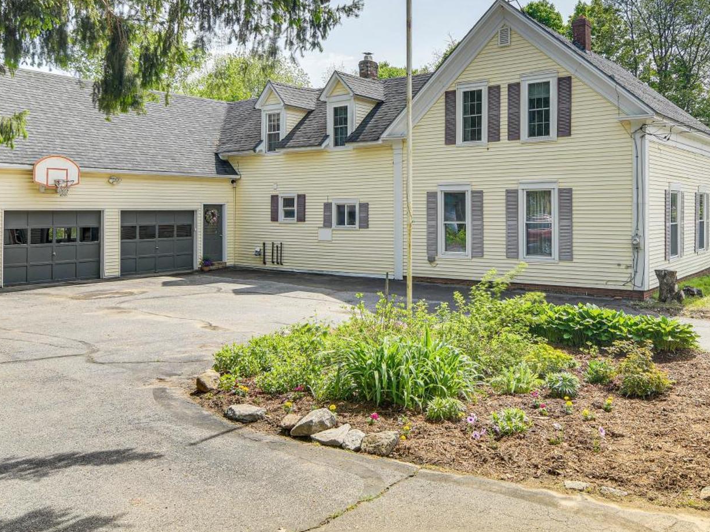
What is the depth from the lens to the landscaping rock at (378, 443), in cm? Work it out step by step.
Edges: (361, 443), (399, 443)
True span parallel to the image plane: about 33.2 cm
Apparent span = 399 - 361 = 38 px
Focal length: about 590 px
Depth = focal length * true span / apparent span = 590 * 33.2 / 38 = 515.5 cm
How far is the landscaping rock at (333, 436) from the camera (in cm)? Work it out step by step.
Edges: (310, 439), (350, 426)
True span parallel to the image plane: about 38.9 cm
Apparent span = sqrt((350 - 310)^2 + (439 - 426)^2) = 42 px
Depth = focal length * true span / apparent span = 590 * 38.9 / 42 = 546.5 cm
